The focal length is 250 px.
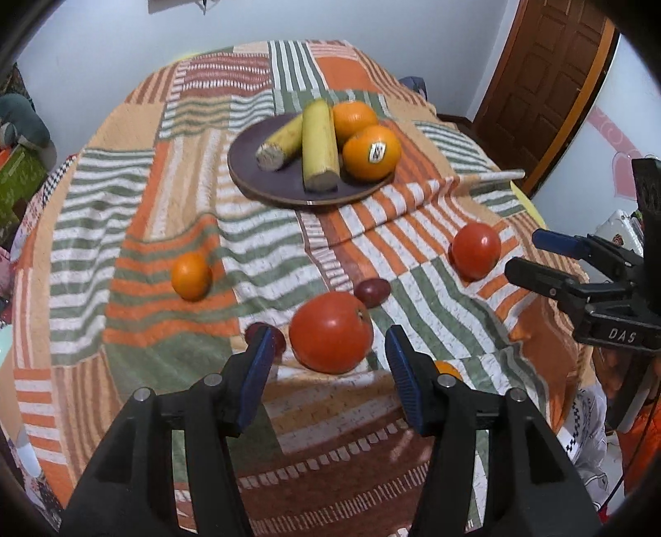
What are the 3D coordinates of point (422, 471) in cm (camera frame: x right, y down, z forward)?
(5.1, 11.5, 10.1)

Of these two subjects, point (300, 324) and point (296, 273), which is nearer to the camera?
point (300, 324)

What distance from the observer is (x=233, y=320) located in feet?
0.551

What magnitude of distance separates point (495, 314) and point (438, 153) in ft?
0.795

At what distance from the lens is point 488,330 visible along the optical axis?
6.51 inches

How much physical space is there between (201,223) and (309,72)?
423 mm

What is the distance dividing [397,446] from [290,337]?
3.57 inches

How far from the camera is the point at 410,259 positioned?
20.2cm

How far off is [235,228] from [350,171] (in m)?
0.123

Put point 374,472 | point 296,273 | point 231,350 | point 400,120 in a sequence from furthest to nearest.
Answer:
point 400,120 → point 296,273 → point 231,350 → point 374,472

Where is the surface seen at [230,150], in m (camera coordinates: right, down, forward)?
(-0.117, -0.134, 0.255)

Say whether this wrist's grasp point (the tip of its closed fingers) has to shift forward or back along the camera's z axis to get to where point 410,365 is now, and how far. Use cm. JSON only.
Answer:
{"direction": "back", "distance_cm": 4.7}

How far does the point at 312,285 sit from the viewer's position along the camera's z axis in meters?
0.183

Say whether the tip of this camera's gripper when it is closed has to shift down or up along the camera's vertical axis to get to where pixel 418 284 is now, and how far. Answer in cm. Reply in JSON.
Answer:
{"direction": "up", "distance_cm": 2.0}

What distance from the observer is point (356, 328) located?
12.9 cm

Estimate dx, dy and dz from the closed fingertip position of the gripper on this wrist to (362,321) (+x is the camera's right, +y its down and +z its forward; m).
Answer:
(0.017, -0.005, 0.003)

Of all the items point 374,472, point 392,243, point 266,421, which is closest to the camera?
point 374,472

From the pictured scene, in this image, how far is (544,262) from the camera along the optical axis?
0.229 meters

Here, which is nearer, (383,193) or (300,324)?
(300,324)

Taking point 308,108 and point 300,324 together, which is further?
point 308,108

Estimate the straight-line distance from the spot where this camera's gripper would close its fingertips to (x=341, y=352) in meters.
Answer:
0.012

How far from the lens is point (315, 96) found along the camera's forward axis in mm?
373

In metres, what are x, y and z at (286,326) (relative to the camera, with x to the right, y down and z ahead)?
(-0.030, 0.040, 0.163)

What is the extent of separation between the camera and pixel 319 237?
0.210 meters

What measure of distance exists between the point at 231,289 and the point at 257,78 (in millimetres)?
439

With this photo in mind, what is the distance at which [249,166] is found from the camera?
0.817 ft

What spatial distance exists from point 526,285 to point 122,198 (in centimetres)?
39.3
